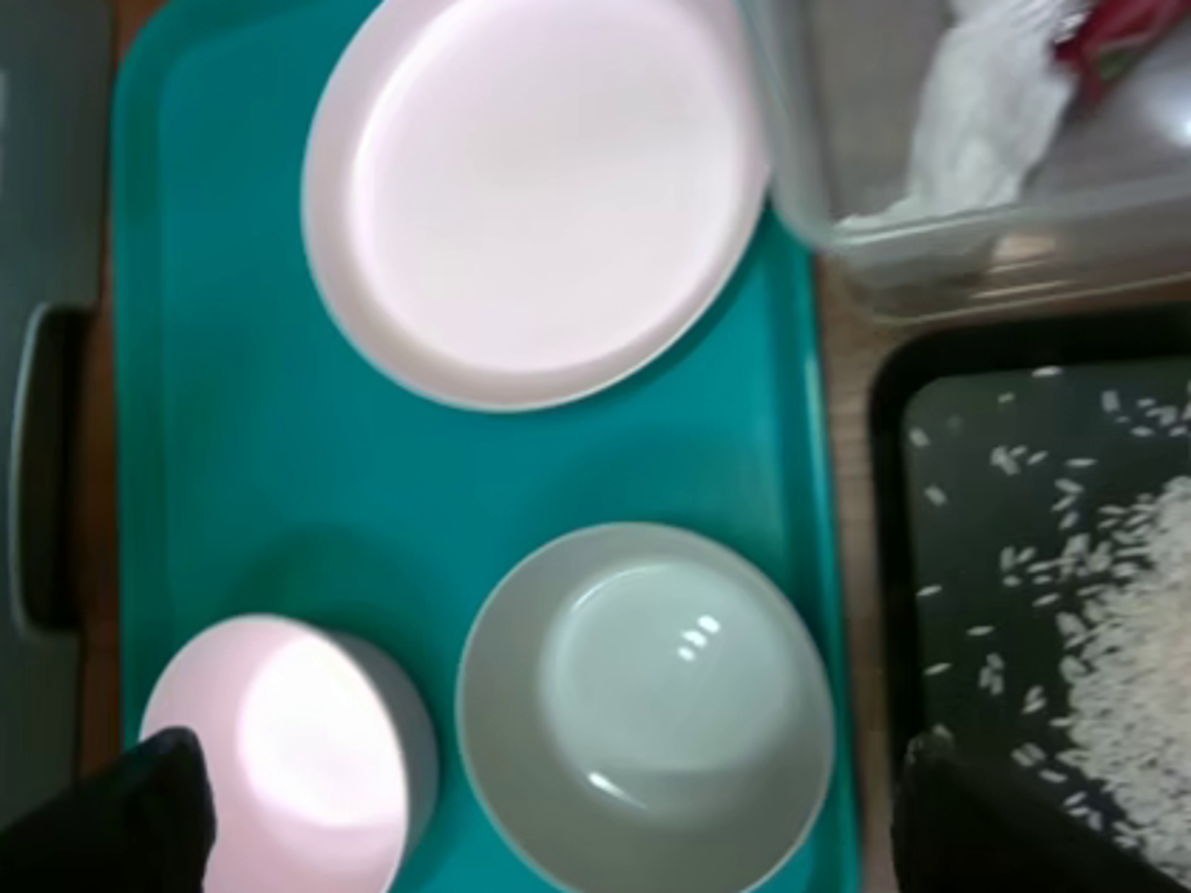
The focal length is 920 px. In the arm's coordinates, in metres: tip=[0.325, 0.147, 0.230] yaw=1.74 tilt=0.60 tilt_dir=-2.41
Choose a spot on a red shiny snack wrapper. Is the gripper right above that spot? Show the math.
Red shiny snack wrapper: at (1107, 49)
Where the gripper would land: (779, 597)
Error right in the picture: about 0.097 m
Error up in the picture: about 0.162 m
Picture right, in the arm's axes = (cos(yaw), sin(yaw)) = (cos(1.74), sin(1.74)) = (-0.168, 0.986)
Picture up, in the arm's axes = (-sin(yaw), cos(yaw)) = (-0.986, -0.168)
Move = error right * picture right + error up * picture up = 0.097 * (-0.168, 0.986) + 0.162 * (-0.986, -0.168) = (-0.176, 0.068) m
New position = tip + move = (0.325, 0.147) + (-0.176, 0.068) = (0.149, 0.215) m
Length of the move = sqrt((-0.176)^2 + 0.068^2) = 0.189 m
Lined up (within 0.02 m)? 0.189 >= 0.02, so no
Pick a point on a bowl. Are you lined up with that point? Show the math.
Bowl: at (647, 701)
Where the gripper would land: (779, 597)
Error right in the picture: about -0.048 m
Error up in the picture: about -0.041 m
Picture right, in the arm's axes = (cos(yaw), sin(yaw)) = (cos(1.74), sin(1.74)) = (-0.168, 0.986)
Picture up, in the arm's axes = (-sin(yaw), cos(yaw)) = (-0.986, -0.168)
Move = error right * picture right + error up * picture up = -0.048 * (-0.168, 0.986) + (-0.041) * (-0.986, -0.168) = (0.048, -0.040) m
New position = tip + move = (0.325, 0.147) + (0.048, -0.040) = (0.373, 0.107) m
Length of the move = sqrt(0.048^2 + (-0.040)^2) = 0.062 m
Lined up (within 0.02 m)? 0.062 >= 0.02, so no
